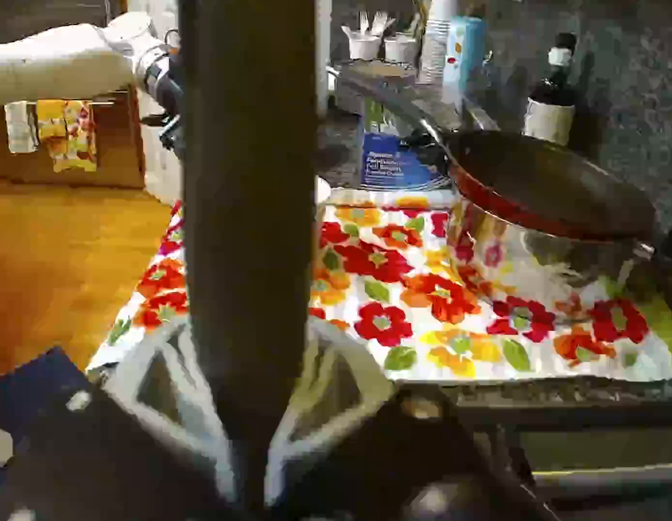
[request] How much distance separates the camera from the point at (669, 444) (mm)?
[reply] Approx. 364 millimeters.
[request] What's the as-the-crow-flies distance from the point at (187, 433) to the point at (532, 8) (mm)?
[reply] Approx. 1084 millimeters.
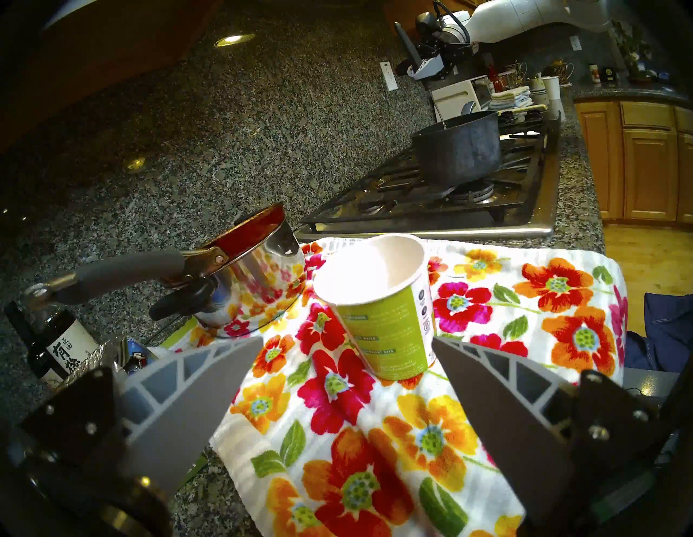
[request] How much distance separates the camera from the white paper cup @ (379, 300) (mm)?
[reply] Approx. 157 millimeters.
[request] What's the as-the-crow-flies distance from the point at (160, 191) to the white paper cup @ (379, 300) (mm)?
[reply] Approx. 516 millimeters.
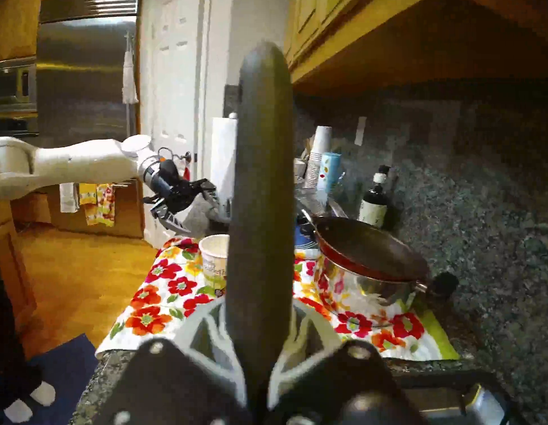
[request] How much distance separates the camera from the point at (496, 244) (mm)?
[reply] Approx. 441 millimeters.
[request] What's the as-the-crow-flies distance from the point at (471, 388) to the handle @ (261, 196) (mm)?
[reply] Approx. 453 millimeters.
